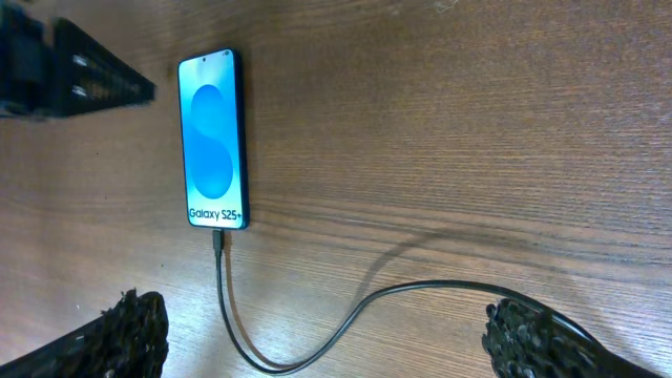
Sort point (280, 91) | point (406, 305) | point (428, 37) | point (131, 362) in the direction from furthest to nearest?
point (280, 91) > point (406, 305) > point (428, 37) > point (131, 362)

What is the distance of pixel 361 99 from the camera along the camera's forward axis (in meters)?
0.249

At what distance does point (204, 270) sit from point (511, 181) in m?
0.285

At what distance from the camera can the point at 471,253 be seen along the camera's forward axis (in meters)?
0.222

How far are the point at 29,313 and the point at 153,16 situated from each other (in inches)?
19.84

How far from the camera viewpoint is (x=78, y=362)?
0.207 ft

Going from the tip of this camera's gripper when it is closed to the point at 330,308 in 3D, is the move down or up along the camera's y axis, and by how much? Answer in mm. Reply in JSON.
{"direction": "down", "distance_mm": 62}

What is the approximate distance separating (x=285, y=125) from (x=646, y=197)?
237mm

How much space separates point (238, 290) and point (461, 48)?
0.272 meters

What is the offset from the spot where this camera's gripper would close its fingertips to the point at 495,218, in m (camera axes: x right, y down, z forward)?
(0.102, -0.015, 0.119)

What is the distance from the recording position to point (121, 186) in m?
0.392

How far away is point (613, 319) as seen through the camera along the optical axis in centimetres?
19.0

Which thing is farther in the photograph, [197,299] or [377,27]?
[197,299]

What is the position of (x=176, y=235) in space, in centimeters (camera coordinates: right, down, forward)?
(-16.2, 5.0, 35.4)

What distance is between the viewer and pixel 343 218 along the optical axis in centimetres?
26.3

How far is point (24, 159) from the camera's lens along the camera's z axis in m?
0.497

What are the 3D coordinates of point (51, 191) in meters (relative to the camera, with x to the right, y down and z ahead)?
(-0.389, 0.005, 0.467)

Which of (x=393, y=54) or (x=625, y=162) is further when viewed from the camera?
(x=393, y=54)

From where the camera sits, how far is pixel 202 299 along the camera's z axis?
1.128 ft

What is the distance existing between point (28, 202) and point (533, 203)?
0.643m

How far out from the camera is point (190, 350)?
359mm

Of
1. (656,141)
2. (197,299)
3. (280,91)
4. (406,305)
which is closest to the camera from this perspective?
(656,141)

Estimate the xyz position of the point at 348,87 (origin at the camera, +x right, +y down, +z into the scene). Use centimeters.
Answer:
(1.1, -7.4, 25.3)

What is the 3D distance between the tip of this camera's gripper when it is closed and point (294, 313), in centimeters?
21.2

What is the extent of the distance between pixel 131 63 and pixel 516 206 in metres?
0.395

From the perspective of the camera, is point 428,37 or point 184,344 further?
point 184,344

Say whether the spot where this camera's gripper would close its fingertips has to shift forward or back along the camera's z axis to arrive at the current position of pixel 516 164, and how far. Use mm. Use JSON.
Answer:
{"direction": "forward", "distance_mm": 112}
